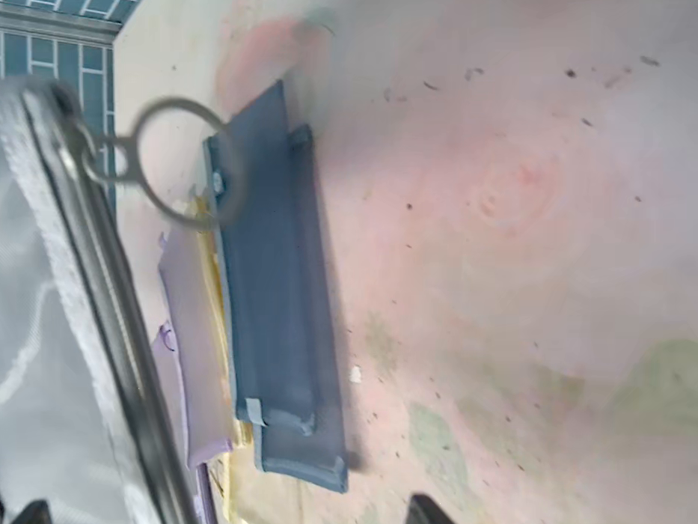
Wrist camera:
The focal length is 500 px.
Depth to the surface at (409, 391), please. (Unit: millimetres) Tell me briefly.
304 millimetres or so.
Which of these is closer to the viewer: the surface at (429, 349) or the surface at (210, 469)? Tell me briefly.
The surface at (429, 349) sits closer.
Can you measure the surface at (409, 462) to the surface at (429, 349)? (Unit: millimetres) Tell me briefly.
Somewhere around 63 millimetres.
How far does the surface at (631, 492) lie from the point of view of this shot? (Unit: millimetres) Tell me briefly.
It's roughly 227 millimetres from the lens.
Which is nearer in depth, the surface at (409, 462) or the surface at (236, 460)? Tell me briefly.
Closer: the surface at (409, 462)
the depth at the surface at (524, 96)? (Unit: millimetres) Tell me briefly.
It's 247 millimetres away.
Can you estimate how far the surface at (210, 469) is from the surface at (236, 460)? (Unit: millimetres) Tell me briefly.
61 millimetres or so.
